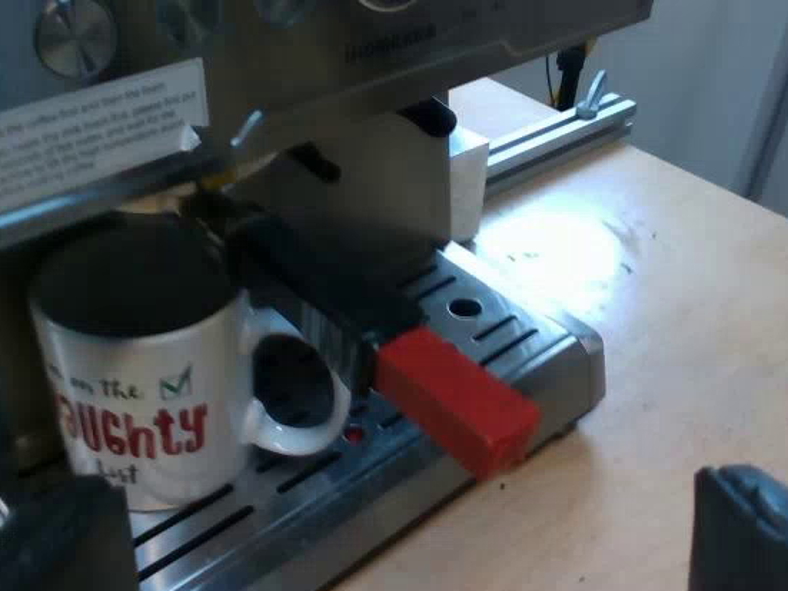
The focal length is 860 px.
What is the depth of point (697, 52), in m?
1.423
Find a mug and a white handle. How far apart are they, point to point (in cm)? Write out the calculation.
Mug: pixel (150, 335), depth ≈ 31.2 cm
White handle: pixel (268, 434), depth ≈ 38.0 cm
Difference across the image ≈ 5.3 cm
Depth difference = 38.0 − 31.2 = 6.8 cm
Distance = √(difference across the image² + depth difference²) = √(5.3² + 6.8²) = 8.6 cm
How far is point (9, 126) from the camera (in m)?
0.207
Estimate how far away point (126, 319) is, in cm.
34.7
